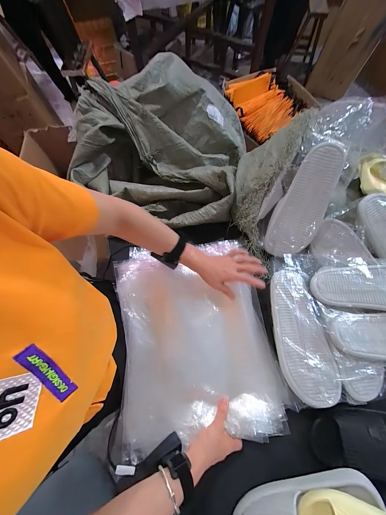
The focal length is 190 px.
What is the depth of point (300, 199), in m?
0.459
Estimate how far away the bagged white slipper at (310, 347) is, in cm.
42.7
